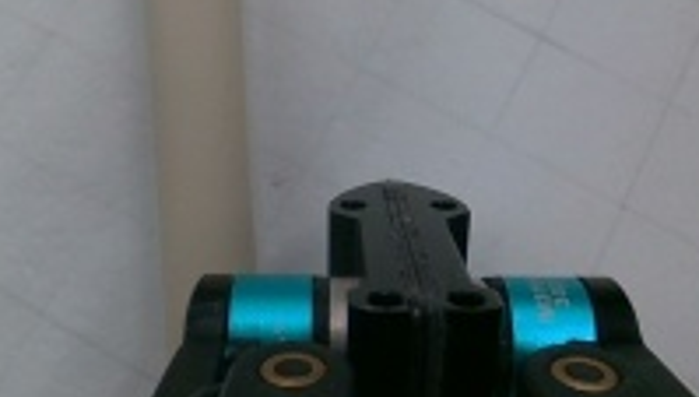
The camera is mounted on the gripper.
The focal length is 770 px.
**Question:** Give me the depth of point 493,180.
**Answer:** Approximately 4.9 inches

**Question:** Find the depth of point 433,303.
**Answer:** Approximately 2.9 inches

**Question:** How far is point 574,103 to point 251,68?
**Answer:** Approximately 2.1 inches

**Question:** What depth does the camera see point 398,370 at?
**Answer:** Approximately 2.8 inches

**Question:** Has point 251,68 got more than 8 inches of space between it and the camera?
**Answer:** No

